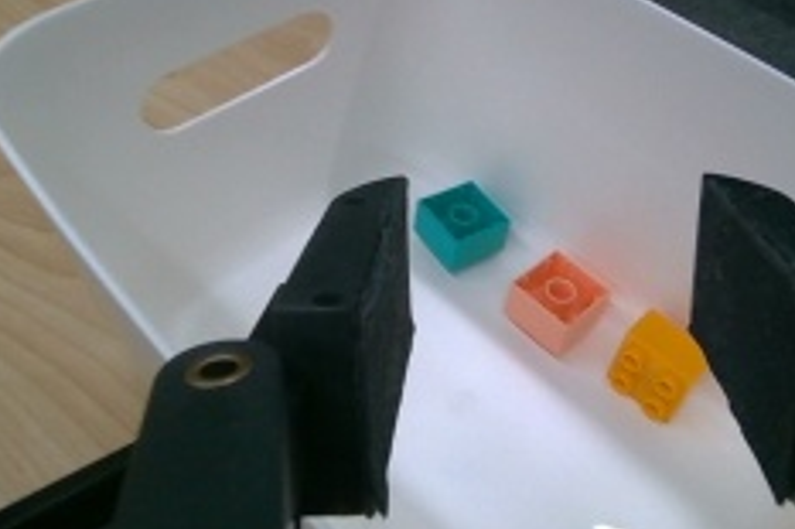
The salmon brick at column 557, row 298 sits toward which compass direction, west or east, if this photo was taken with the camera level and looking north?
east

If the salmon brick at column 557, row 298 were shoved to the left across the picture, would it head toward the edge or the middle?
the middle

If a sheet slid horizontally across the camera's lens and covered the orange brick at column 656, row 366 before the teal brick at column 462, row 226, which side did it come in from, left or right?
right

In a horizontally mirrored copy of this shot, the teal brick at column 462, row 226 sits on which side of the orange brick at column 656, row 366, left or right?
right

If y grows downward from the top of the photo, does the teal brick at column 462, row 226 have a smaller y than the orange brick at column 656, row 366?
yes

